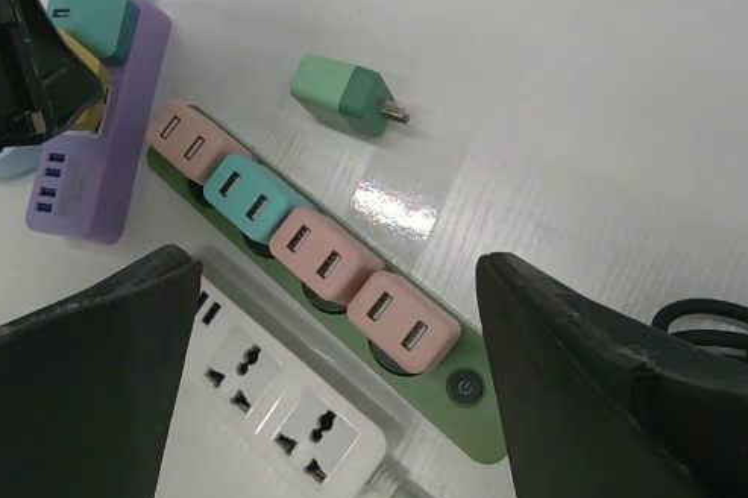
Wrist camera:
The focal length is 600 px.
- If a flashlight at the round blue socket were aimed straight at the teal plug at (343, 93), which way across the photo would its beam point, left or right?
- right
- A scanner reads this picture one horizontal line at a time, beginning with the top line. Which of the yellow plug at (97, 69) or the round blue socket does it reach first?
- the yellow plug
- To keep a tool well away from the yellow plug at (97, 69), on which side of the teal plug at (343, 93) should it wait, right or left in the image?
- right
- Turn the image a quarter turn counterclockwise. Which of the yellow plug at (97, 69) or the round blue socket would then be further left?
- the yellow plug
